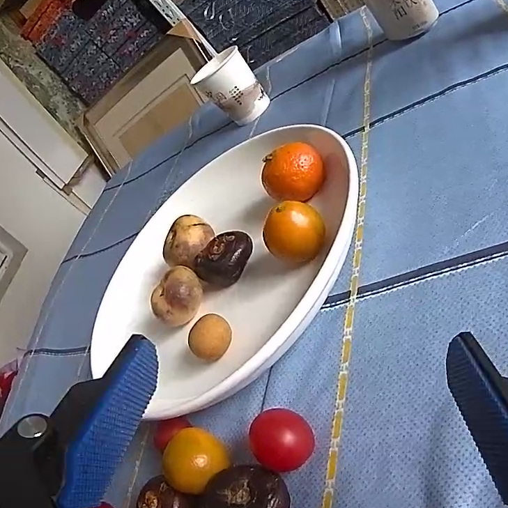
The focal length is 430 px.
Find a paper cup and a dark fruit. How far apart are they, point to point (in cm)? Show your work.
Paper cup: at (225, 81), depth ≈ 48.1 cm
Dark fruit: at (244, 503), depth ≈ 16.5 cm
Difference in the image plane ≈ 30.3 cm
Depth difference = 48.1 - 16.5 = 31.6 cm
Distance = √(difference in the image plane² + depth difference²) = √(30.3² + 31.6²) = 43.8 cm
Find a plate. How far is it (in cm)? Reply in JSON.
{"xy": [267, 308], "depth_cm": 26.5}
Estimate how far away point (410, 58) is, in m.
0.39
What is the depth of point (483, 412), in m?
0.09
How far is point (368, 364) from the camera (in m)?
0.20
